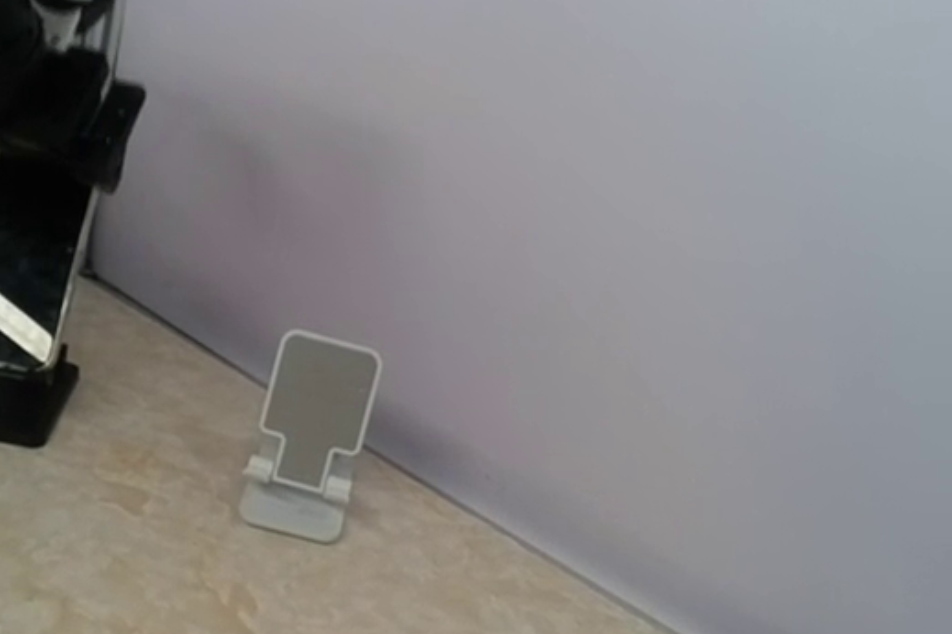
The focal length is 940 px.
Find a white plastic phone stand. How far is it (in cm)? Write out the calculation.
Position in the image: (321, 391)
Opposite edges: (286, 531), (334, 339)
Size in the image = √((334 - 286)² + (531 - 339)²) = 198 px
True size ≈ 12.4 cm
Depth = focal length × true size / size in the image = 940 × 12.4 / 198 = 58.9 cm
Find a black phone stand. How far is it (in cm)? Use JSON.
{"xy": [11, 409], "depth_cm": 61.7}
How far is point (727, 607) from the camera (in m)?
0.58
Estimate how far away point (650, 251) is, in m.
0.57
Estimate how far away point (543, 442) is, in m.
0.65
